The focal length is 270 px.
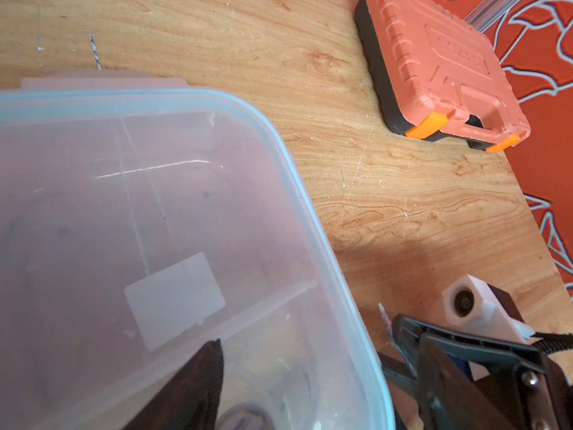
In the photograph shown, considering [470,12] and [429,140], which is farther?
[470,12]

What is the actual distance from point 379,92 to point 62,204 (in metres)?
0.30

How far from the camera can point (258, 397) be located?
6.61 inches

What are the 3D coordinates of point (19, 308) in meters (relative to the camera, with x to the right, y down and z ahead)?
(-0.121, 0.040, 0.139)

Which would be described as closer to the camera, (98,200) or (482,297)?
(98,200)

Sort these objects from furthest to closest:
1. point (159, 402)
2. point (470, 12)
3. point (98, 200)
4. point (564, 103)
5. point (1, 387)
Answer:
point (470, 12) > point (564, 103) > point (98, 200) > point (1, 387) > point (159, 402)

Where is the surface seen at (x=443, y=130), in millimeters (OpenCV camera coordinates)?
(186, -94, 299)

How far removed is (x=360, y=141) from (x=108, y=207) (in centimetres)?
22.2

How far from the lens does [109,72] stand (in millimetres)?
188

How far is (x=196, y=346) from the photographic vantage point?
0.16 meters

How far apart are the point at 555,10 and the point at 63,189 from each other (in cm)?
71.6

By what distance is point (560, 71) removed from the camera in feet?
1.36

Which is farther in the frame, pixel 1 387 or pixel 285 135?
pixel 285 135

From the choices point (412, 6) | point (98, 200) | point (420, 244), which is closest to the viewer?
point (98, 200)

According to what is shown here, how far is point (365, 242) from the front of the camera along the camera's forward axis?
0.24 meters

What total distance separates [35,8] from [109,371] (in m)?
0.21

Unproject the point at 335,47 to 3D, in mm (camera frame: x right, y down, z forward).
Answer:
(59, -187, 309)

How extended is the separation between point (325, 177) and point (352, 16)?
25.0 cm

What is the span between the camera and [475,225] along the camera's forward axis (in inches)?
12.79

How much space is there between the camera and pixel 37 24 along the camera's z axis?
0.587ft

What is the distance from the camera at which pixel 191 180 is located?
190 millimetres

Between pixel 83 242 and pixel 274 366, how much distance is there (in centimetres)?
12.7

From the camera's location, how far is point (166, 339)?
0.16 metres
